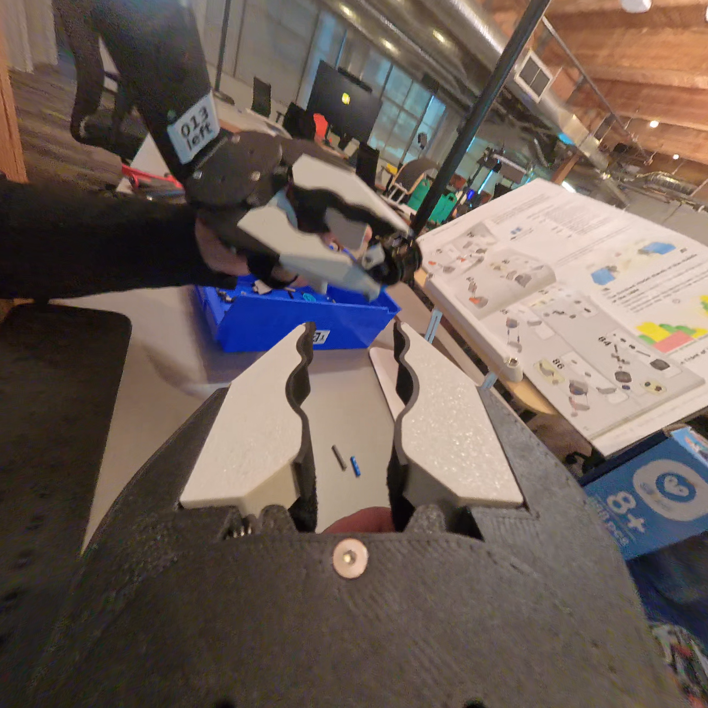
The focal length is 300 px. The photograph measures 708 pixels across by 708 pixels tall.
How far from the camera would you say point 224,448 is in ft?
0.238

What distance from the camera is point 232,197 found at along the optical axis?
197 mm

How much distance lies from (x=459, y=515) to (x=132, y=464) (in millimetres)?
300

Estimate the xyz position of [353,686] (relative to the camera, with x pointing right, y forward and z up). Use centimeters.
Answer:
(0.0, 3.8, -4.2)

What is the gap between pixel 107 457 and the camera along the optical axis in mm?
258

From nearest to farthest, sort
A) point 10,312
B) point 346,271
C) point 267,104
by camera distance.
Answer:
point 346,271
point 10,312
point 267,104

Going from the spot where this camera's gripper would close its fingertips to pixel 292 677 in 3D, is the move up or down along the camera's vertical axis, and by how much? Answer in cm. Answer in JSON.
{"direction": "down", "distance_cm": 5.6}

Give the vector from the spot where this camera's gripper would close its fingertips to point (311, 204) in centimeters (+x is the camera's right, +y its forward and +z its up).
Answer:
(-3.1, 6.0, 9.2)

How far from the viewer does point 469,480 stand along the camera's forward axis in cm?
6.6

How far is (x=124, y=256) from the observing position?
0.284 meters

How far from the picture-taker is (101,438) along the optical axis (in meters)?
0.256

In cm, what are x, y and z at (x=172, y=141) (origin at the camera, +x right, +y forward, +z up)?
(-11.3, 18.5, 13.2)

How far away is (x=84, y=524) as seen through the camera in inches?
8.45

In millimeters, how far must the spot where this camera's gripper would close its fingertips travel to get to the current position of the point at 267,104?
6000

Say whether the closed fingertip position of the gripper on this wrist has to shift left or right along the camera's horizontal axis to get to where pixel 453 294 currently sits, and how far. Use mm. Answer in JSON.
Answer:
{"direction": "right", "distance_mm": 146}

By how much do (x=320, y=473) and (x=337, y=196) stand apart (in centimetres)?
27.6

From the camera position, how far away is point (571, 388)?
0.320 meters

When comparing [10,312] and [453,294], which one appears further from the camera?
[453,294]

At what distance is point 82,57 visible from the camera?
53.20 inches

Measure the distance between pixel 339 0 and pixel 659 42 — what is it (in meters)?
4.368

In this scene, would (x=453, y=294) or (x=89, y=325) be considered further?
(x=453, y=294)

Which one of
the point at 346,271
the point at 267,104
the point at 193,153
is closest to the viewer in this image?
the point at 346,271

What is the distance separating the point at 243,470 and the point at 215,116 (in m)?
0.240

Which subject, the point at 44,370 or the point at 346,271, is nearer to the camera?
the point at 346,271

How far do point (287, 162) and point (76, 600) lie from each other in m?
0.238

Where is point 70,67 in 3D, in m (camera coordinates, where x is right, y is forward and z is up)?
(-3.659, 3.836, 3.702)

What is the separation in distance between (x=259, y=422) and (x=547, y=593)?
0.067 m
